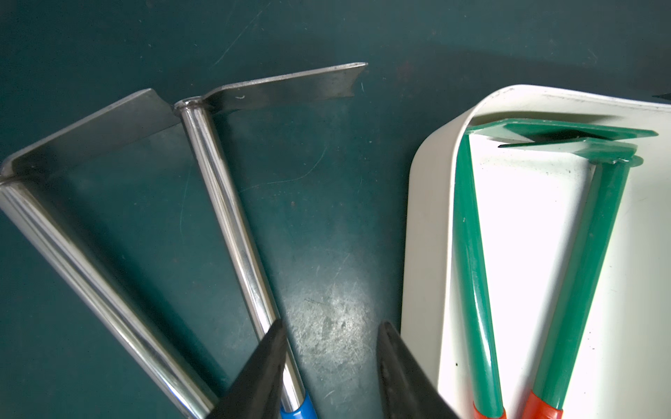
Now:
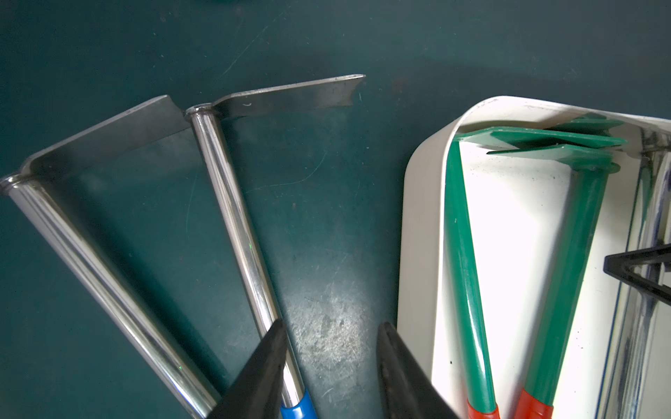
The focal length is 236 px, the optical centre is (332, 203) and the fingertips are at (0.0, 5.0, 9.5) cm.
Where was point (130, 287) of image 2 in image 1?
[123, 290]
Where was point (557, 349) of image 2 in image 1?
[568, 351]
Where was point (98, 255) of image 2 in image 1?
[87, 259]
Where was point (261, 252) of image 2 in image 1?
[258, 253]
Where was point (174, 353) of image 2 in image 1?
[170, 357]
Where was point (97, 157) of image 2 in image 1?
[84, 156]
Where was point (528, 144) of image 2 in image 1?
[544, 137]
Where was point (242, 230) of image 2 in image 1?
[237, 230]
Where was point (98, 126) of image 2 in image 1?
[79, 123]
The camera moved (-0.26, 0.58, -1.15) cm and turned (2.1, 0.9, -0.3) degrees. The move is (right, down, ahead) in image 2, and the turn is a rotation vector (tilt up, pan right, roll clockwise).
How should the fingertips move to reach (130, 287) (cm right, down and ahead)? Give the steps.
Same point in image 1: (123, 290)
Lens distortion: small
With the camera's turn undone = (123, 290) rotated by (-2.1, -0.9, 0.3) degrees = (113, 300)
Parallax in x = 113 - 130 = -17 px
Pixels from centre = 113 - 332 = -219 px
Depth = (focal length * move right - pixels from centre * move ahead) / parallax = (236 * (-0.26) - (-219) * (-1.15)) / (-17) = (-61.36 - 251.85) / (-17) = -313.21 / (-17) = 18.4 cm
Right of the camera: about -15.8 cm
Down from the camera: about 6.2 cm
Offset = (right, down, depth) - fingertips = (-15.8, 6.2, 18.4) - (0.0, 5.0, 9.5) = (-15.8, 1.2, 8.9) cm
Between the fingers? no
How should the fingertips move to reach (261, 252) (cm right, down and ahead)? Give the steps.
Same point in image 1: (258, 253)
Lens distortion: small
With the camera's turn undone = (258, 253) rotated by (-2.1, -0.9, 0.3) degrees = (253, 262)
Parallax in y = 262 - 252 = 10 px
Pixels from centre = 262 - 203 = 59 px
Depth = (focal length * move down - pixels from centre * move ahead) / parallax = (236 * 0.58 - 59 * (-1.15)) / 10 = (136.88 - (-67.85)) / 10 = 204.73 / 10 = 20.5 cm
Right of the camera: about -6.1 cm
Down from the camera: about 4.0 cm
Offset = (right, down, depth) - fingertips = (-6.1, 4.0, 20.5) - (0.0, 5.0, 9.5) = (-6.1, -1.0, 11.0) cm
Between the fingers? no
